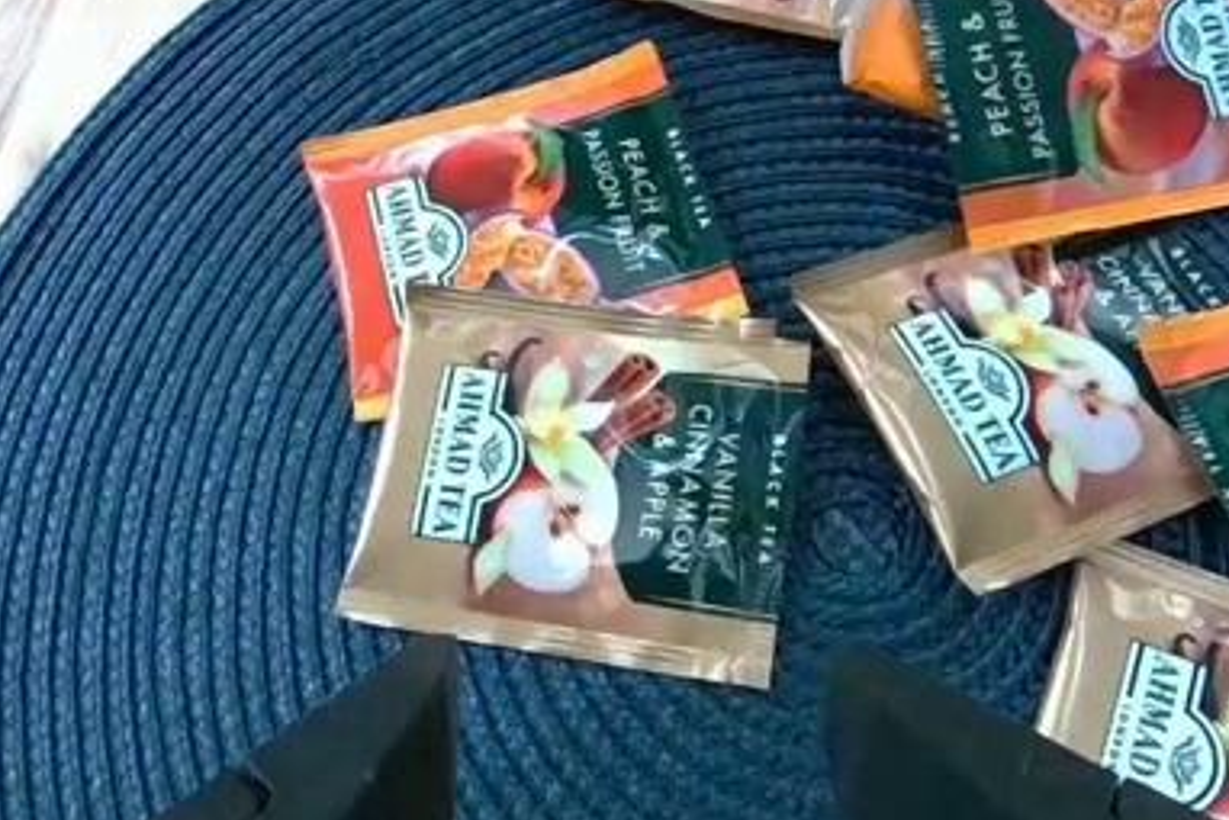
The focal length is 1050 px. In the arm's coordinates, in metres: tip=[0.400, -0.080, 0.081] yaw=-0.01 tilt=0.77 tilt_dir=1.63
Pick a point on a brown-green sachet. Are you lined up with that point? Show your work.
Brown-green sachet: pixel (577, 490)
Going straight down, the gripper lands at: (660, 798)
Gap right in the image ≈ -0.013 m
Gap up in the image ≈ 0.052 m
Image right, in the arm's axes = (cos(yaw), sin(yaw)) = (cos(-0.01), sin(-0.01)) = (1.000, -0.010)
Image up, in the arm's axes = (-sin(yaw), cos(yaw)) = (0.010, 1.000)
Move = gap right × image right + gap up × image up = -0.013 × (1.000, -0.010) + 0.052 × (0.010, 1.000) = (-0.012, 0.052) m
Goal = tip + move = (0.400, -0.080) + (-0.012, 0.052) = (0.388, -0.028) m
Distance to move = √((-0.012)² + 0.052²) = 0.053 m
Lined up (within 0.02 m)? 0.053 ≥ 0.02, so no
